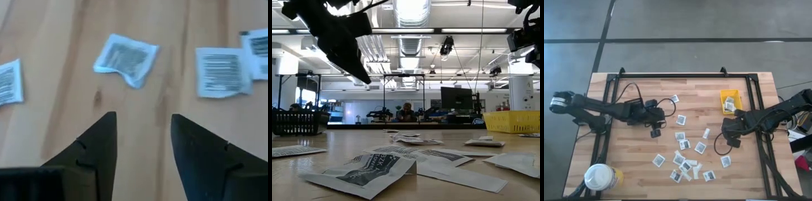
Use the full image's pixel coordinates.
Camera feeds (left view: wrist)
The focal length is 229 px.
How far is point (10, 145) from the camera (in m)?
0.24
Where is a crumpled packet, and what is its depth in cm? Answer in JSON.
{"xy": [127, 59], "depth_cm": 24.8}
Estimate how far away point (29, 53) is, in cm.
27.1
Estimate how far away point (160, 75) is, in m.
0.24
